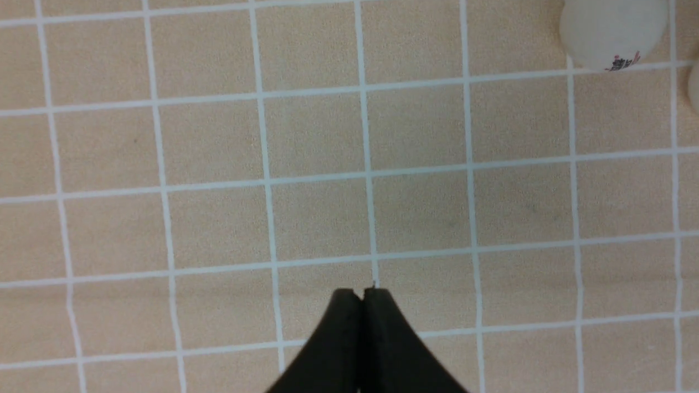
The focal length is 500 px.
In this image, the depth of the spot at pixel (135, 149) is roughly 226 millimetres.
A string stretched from the spot at pixel (273, 161) to the spot at pixel (91, 344) would measure 120 millimetres.
The 3D distance between the spot at pixel (642, 362) and the spot at pixel (326, 46) comes to 209 millimetres.
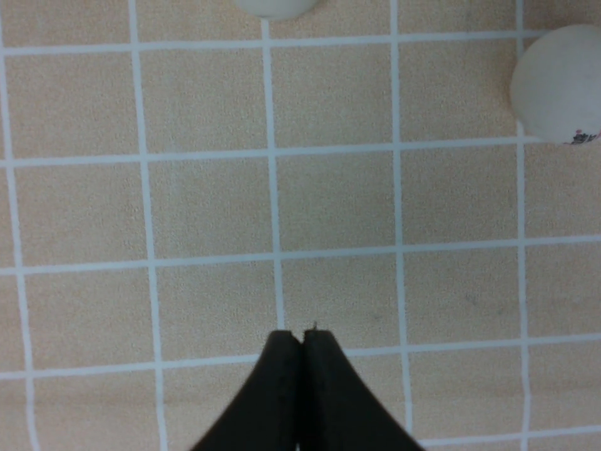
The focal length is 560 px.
In this image, the depth of the spot at pixel (213, 342) is roughly 211 millimetres.
A string stretched from the spot at pixel (213, 342) to the spot at pixel (179, 406) would measure 28 millimetres.
The 3D distance between the spot at pixel (271, 92) and the spot at pixel (134, 203) comes to 64 millimetres.
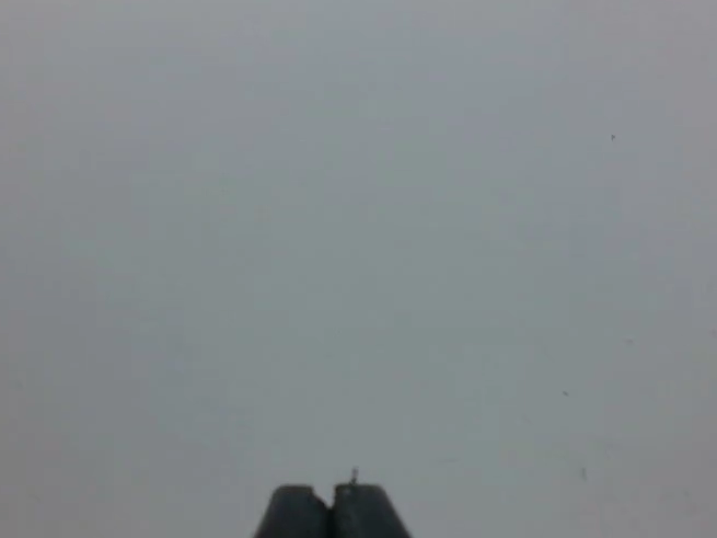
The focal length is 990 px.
In this image, the depth of the spot at pixel (275, 89) is roughly 553 millimetres.
A string stretched from the spot at pixel (381, 52) to the spot at pixel (6, 283) would measure 256 millimetres.
The 3D distance between the spot at pixel (275, 89) and the spot at pixel (395, 224) comes to 101 millimetres.
